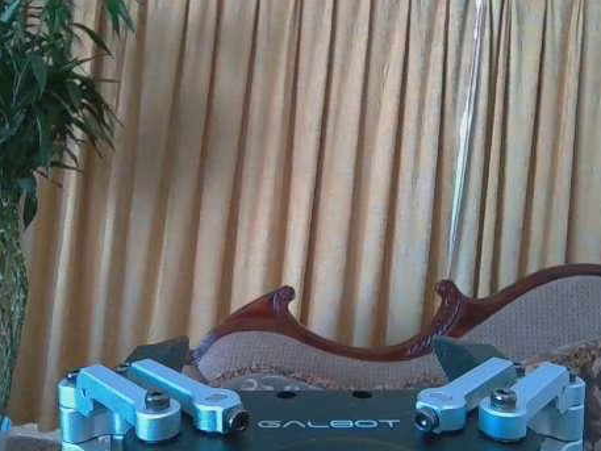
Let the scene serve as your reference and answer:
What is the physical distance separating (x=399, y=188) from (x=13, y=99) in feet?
5.143

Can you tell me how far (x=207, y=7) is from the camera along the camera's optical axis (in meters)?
2.390

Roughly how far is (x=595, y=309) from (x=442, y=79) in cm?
118.0

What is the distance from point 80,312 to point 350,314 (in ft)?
4.060

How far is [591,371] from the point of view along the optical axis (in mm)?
1526

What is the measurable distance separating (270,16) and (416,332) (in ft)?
5.196

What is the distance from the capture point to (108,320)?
2345 millimetres

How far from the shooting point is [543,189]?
2403 millimetres

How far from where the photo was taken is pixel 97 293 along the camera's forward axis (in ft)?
7.699

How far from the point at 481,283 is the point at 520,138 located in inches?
27.04

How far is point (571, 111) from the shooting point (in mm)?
2405

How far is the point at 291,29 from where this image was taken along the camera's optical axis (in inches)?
94.10

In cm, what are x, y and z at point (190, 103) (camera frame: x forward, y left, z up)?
(238.3, 51.2, 56.6)

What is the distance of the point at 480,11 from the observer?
93.96 inches

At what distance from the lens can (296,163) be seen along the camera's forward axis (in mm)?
2373

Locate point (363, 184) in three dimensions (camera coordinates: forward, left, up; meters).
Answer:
(2.367, -0.285, 0.185)

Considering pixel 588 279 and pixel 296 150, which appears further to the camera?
pixel 296 150

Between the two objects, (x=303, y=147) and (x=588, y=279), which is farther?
(x=303, y=147)

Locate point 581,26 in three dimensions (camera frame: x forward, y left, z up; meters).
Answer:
(2.419, -1.302, 0.920)

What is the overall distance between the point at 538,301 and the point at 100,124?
5.623 feet

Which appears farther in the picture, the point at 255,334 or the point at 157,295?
the point at 157,295
